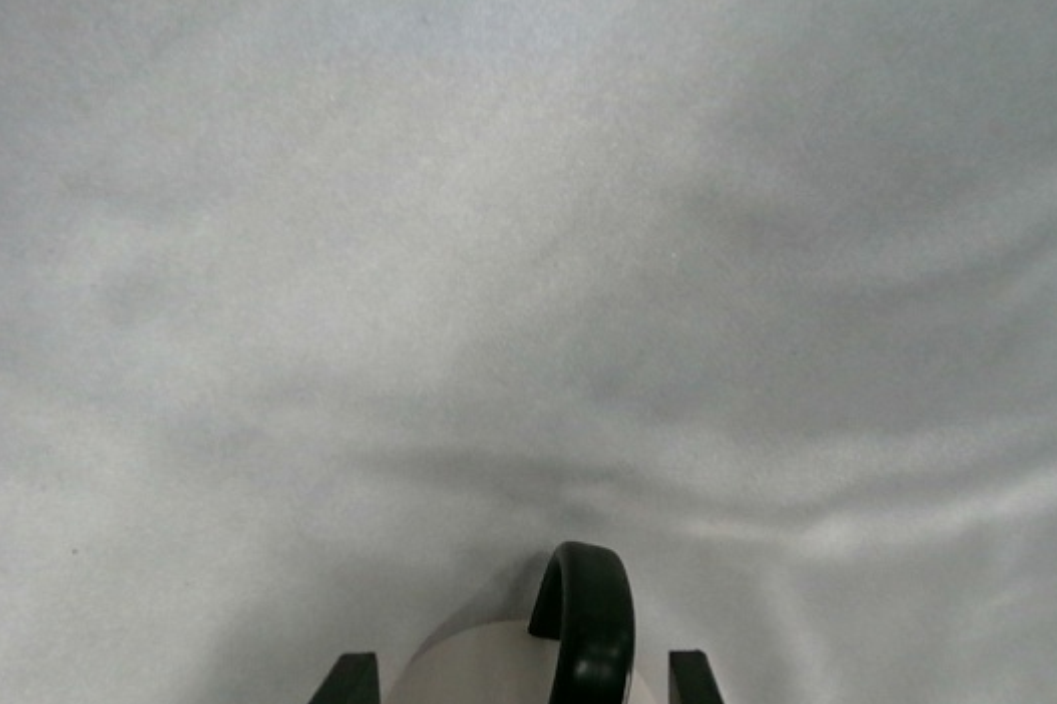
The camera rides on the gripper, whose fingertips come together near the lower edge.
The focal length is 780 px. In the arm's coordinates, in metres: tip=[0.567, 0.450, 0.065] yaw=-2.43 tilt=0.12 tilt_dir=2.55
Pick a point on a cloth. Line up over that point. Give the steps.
Cloth: at (382, 257)
Spot straight below the gripper: (529, 559)
Offset right in the image ≈ -0.037 m
Offset up in the image ≈ 0.086 m
Image right, in the arm's axes = (cos(yaw), sin(yaw)) = (cos(-2.43), sin(-2.43)) = (-0.757, -0.653)
Image up, in the arm's axes = (-sin(yaw), cos(yaw)) = (0.653, -0.757)
Move = offset right × image right + offset up × image up = -0.037 × (-0.757, -0.653) + 0.086 × (0.653, -0.757) = (0.084, -0.041) m
Goal = tip + move = (0.567, 0.450) + (0.084, -0.041) = (0.651, 0.409) m
Distance to move = √(0.084² + (-0.041)²) = 0.093 m
Lined up before the move (within 0.02 m)? 0.093 ≥ 0.02, so no
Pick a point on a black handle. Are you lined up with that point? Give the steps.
Black handle: at (582, 612)
Spot straight below the gripper: (529, 559)
Offset right in the image ≈ 0.012 m
Offset up in the image ≈ 0.019 m, after correcting for the viewing angle (in raw pixels, the point is below the landing spot)
Image right, in the arm's axes = (cos(yaw), sin(yaw)) = (cos(-2.43), sin(-2.43)) = (-0.757, -0.653)
Image up, in the arm's axes = (-sin(yaw), cos(yaw)) = (0.653, -0.757)
Move = offset right × image right + offset up × image up = 0.012 × (-0.757, -0.653) + 0.019 × (0.653, -0.757) = (0.003, -0.022) m
Goal = tip + move = (0.567, 0.450) + (0.003, -0.022) = (0.570, 0.428) m
Distance to move = √(0.003² + (-0.022)²) = 0.022 m
Lined up (within 0.02 m)? 0.022 ≥ 0.02, so no
